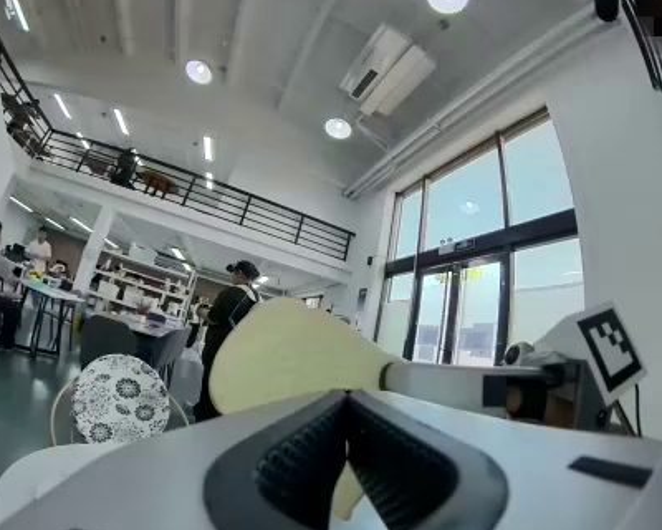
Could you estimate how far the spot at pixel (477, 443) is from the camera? ~0.06 m
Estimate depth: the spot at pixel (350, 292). ~5.28 m
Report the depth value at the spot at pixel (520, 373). ~0.13 m
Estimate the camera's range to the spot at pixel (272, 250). ~4.97 m
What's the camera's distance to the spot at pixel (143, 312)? ~2.30 m
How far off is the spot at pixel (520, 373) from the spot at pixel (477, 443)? ~0.10 m
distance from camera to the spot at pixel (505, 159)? ~3.01 m
